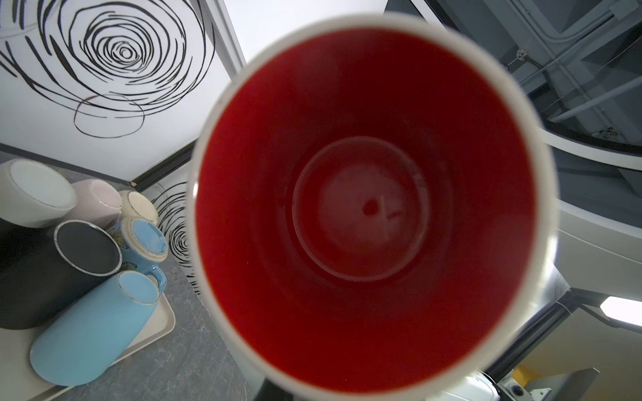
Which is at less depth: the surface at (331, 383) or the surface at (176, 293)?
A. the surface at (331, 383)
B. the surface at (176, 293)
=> A
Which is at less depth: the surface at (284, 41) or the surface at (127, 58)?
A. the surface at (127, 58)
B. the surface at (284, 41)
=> B
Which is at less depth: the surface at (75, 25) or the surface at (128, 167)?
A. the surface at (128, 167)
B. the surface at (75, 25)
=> B
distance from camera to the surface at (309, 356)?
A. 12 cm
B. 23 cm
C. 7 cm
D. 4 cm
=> C
